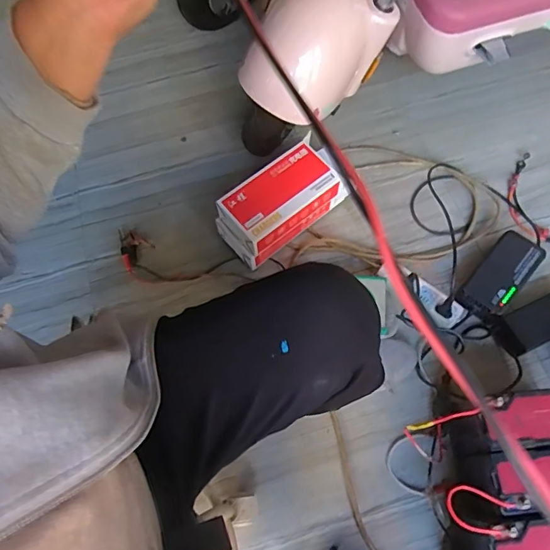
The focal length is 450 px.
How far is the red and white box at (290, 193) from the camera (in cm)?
87.6
